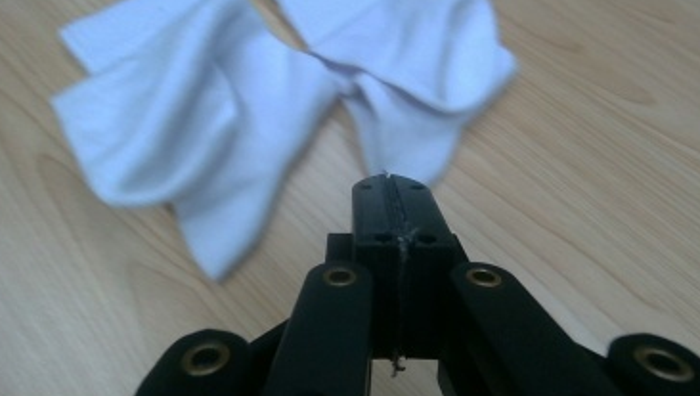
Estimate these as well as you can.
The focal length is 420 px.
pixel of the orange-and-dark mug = not in frame
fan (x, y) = no fan in this image
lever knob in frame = N
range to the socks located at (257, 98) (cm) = 17
